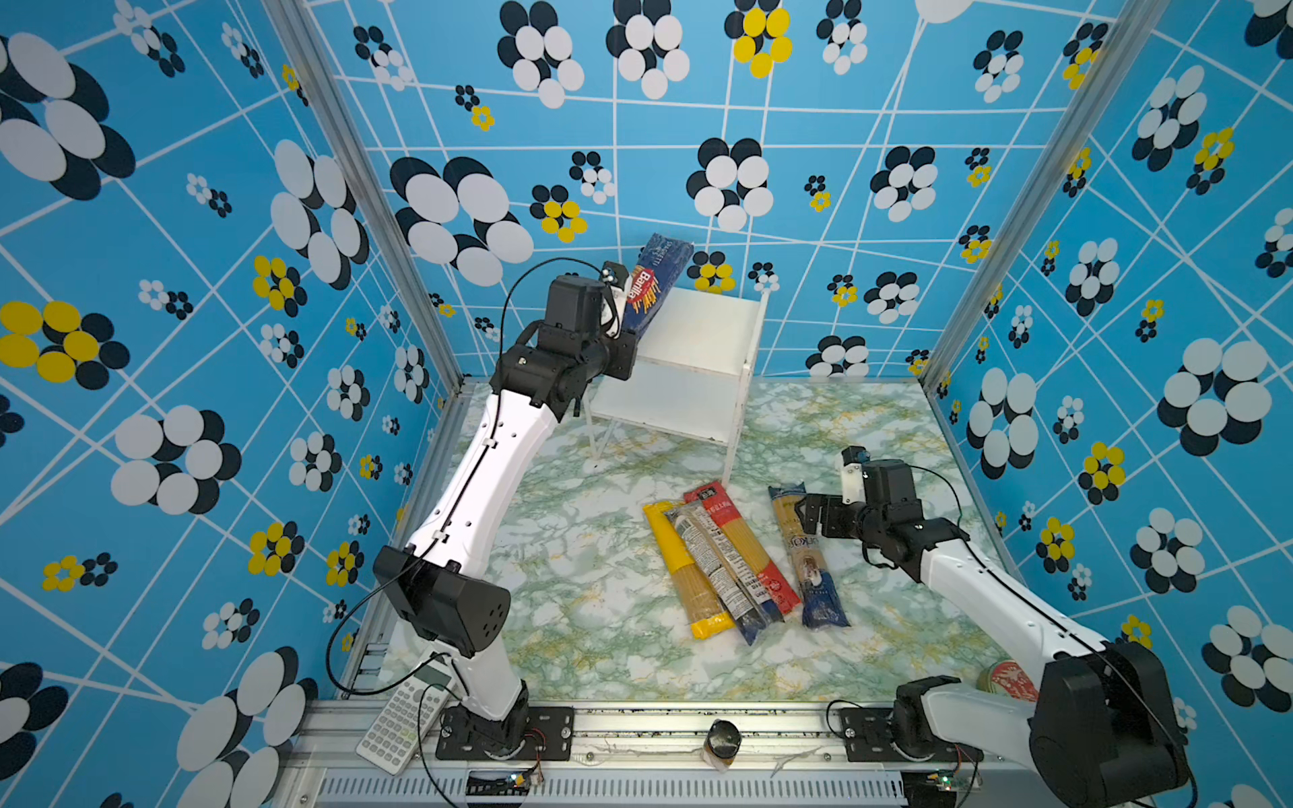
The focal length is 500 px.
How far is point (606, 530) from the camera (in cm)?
97.3
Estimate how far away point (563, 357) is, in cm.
55.6
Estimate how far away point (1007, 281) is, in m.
0.99
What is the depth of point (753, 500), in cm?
101.4
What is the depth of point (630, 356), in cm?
66.9
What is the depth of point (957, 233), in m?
0.97
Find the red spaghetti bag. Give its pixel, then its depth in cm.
(710, 497), 98.4 cm
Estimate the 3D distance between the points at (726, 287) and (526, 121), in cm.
48.7
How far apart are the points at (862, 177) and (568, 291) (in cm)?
65.9
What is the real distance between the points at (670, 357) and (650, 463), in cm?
33.8
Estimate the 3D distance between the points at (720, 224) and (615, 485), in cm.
56.2
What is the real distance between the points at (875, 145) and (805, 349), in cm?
45.9
